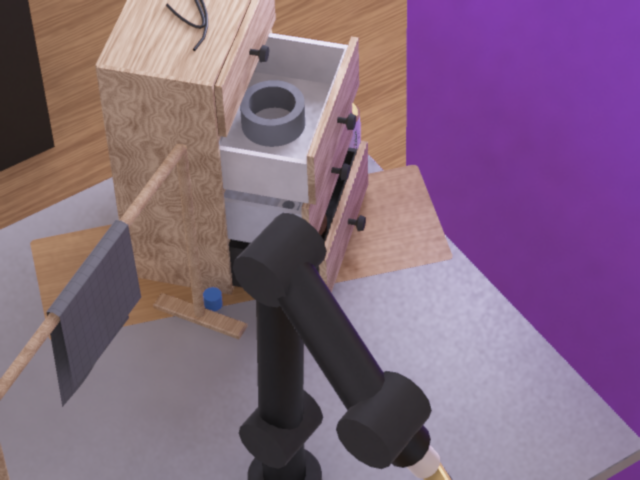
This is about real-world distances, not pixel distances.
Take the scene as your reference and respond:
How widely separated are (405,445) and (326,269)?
27.39 inches

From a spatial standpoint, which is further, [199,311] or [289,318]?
[199,311]

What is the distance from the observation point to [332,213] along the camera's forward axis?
3.41 metres

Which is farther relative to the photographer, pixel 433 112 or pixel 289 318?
pixel 433 112

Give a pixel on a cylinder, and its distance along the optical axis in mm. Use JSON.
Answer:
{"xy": [212, 299], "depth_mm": 3265}

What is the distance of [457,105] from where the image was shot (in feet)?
12.05

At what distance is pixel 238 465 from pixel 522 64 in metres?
0.86

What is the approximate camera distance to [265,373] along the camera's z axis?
9.152 ft

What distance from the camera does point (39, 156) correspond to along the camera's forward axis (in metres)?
4.64

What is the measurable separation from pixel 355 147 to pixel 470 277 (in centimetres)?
32.7

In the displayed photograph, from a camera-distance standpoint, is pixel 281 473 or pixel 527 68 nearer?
pixel 281 473

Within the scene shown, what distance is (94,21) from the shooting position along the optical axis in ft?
16.26

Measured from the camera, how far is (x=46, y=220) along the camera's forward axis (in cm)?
343.1

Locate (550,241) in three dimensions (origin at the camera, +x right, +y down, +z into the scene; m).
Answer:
(0.416, 0.003, 3.590)

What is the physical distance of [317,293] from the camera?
2593 millimetres

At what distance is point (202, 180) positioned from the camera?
3.11 metres

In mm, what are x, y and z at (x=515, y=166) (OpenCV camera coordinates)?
(352, -132, 3580)

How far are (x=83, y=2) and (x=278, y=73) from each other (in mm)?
1818
